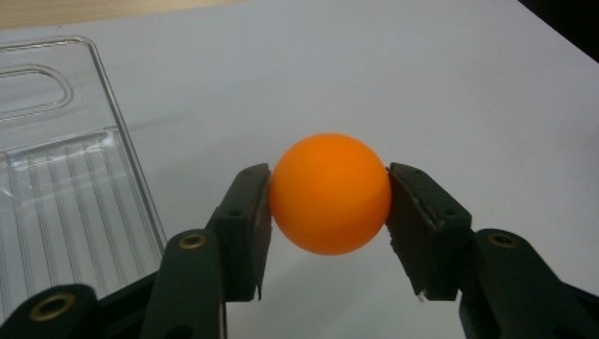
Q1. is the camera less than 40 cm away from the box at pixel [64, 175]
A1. yes

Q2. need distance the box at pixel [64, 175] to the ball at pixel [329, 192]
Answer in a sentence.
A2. The distance of the box at pixel [64, 175] from the ball at pixel [329, 192] is about 19.1 cm.

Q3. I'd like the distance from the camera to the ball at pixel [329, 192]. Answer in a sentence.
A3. By my estimate, the ball at pixel [329, 192] is 8.2 cm from the camera.

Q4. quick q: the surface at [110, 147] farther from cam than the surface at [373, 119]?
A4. no

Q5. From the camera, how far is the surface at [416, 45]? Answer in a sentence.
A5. The estimated depth of the surface at [416, 45] from the camera is 34.9 cm.

